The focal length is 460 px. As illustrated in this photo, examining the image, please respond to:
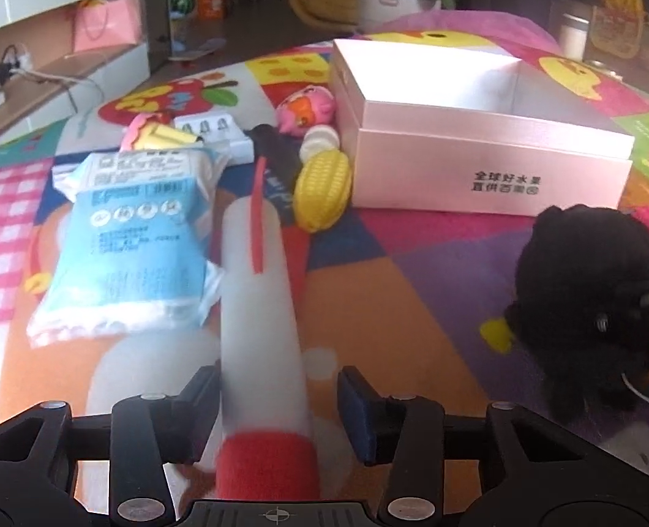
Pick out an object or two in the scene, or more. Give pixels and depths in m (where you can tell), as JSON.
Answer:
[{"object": "white charger", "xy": [213, 133]}, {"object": "pink toy", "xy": [308, 112], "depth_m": 0.334}, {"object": "blue-white packet", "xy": [131, 242], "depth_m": 0.175}]

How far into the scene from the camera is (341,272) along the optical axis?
0.23 meters

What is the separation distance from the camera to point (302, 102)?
0.34 metres

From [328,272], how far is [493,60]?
31.6cm

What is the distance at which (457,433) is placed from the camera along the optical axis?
93mm

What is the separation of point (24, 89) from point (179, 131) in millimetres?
1613

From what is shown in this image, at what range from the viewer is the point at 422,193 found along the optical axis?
0.27m

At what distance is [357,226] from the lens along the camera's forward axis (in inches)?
10.45

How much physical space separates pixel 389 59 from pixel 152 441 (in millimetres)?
394

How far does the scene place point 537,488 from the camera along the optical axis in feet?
0.21

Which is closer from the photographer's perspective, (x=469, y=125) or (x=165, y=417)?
(x=165, y=417)

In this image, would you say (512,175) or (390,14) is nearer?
(512,175)

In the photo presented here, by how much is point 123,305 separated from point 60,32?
2.22 metres

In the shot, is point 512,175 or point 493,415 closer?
point 493,415

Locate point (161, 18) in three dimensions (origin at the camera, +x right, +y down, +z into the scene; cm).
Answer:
(-90.6, -143.0, 226.0)

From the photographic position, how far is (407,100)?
41.6cm

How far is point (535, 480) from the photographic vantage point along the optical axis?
0.07 metres

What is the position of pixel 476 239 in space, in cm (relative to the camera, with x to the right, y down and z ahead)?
(9.1, -1.4, 26.3)
